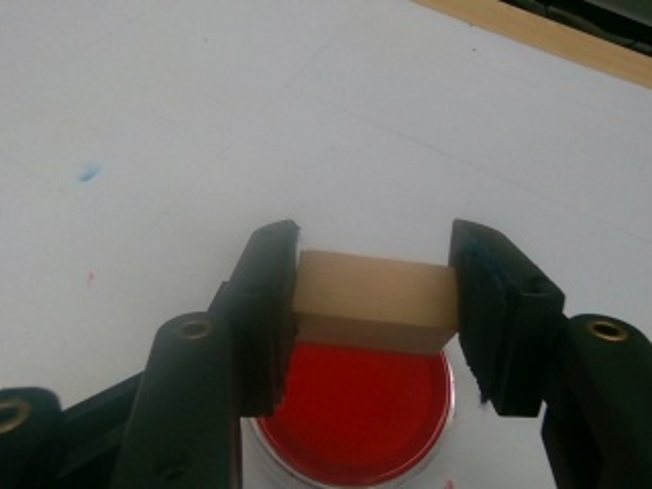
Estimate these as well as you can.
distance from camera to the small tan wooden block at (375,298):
0.089 m
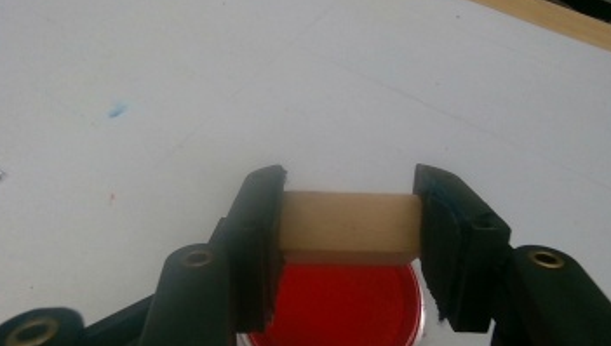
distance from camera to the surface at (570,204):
0.212 m
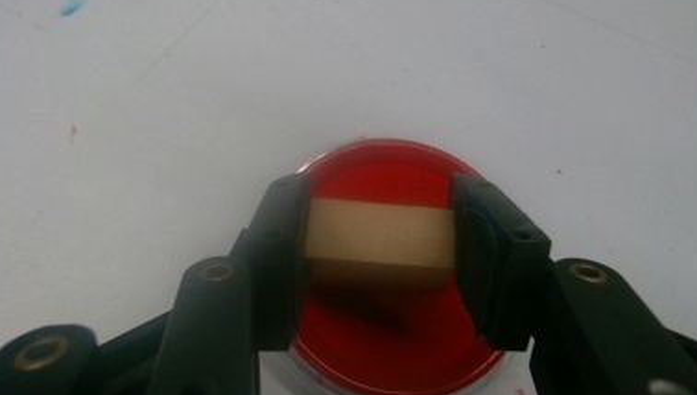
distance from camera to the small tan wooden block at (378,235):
0.086 m
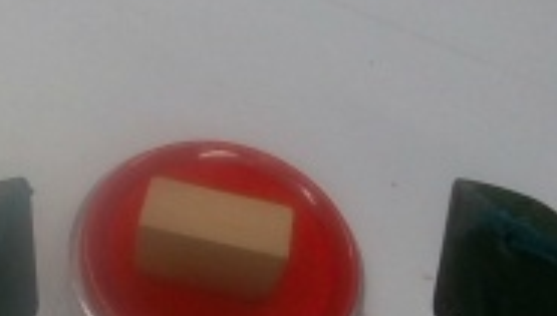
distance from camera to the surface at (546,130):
0.269 m
